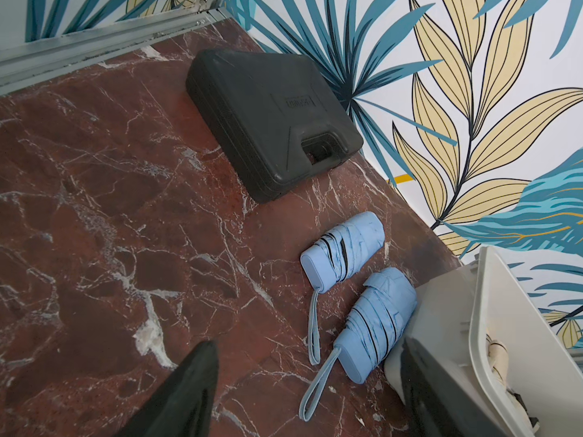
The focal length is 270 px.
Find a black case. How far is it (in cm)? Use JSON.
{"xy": [276, 118], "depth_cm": 35.5}
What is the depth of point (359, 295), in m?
0.40
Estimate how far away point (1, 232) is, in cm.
20.4
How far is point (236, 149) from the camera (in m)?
0.34
